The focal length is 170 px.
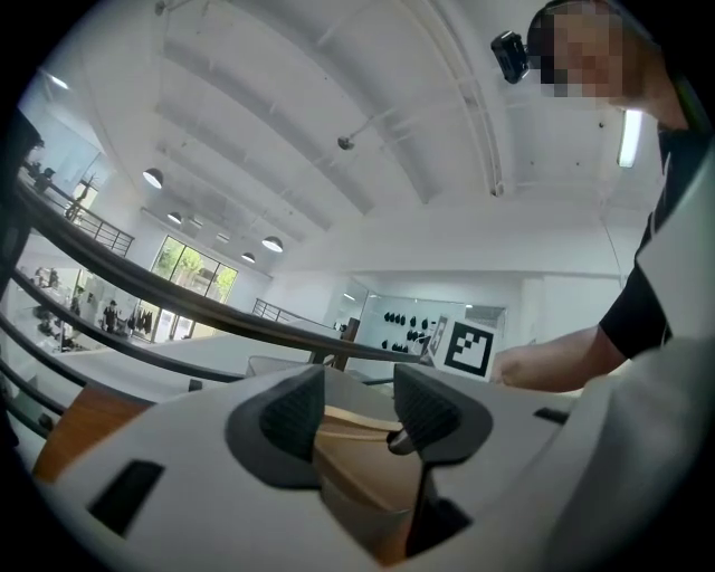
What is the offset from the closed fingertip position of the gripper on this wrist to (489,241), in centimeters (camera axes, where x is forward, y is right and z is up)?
(166.9, 169.0, 59.5)

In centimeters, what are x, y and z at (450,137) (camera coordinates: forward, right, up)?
(165.5, 127.0, 197.2)

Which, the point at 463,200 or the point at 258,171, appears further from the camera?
the point at 258,171

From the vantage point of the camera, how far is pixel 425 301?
4.100 m

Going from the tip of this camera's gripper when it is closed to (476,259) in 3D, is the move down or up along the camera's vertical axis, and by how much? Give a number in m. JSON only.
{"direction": "up", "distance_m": 0.361}

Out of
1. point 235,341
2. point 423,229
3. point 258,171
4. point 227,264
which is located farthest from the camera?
point 227,264

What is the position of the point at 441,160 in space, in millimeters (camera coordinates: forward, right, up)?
(2020, 1279, 1858)

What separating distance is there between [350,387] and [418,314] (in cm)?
406.3

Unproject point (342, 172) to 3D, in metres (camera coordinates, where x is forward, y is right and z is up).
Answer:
(2.903, -0.266, 2.166)

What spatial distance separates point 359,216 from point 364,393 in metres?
4.009

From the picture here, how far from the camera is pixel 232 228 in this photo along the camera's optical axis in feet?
16.894

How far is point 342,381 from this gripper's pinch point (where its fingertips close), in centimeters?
33.1

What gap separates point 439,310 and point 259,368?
416.8 centimetres

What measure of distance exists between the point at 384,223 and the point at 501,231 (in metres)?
2.033

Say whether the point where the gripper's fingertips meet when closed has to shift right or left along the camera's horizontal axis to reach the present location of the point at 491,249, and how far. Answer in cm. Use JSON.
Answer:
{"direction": "right", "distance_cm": 166.3}

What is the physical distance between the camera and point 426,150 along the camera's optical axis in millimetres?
1970

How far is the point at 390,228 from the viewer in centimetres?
304.4

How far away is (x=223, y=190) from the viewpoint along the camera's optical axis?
11.469ft

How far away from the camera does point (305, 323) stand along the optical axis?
2319 mm

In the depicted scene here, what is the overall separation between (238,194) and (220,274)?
331.3 centimetres

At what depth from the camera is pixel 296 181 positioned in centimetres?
329.9

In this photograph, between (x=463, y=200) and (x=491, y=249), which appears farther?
(x=463, y=200)

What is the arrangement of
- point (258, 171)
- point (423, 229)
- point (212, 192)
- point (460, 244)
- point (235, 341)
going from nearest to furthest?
1. point (235, 341)
2. point (460, 244)
3. point (423, 229)
4. point (258, 171)
5. point (212, 192)

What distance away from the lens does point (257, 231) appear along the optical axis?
526.2 centimetres

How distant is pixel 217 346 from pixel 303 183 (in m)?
3.476

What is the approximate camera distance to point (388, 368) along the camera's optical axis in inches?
154.94
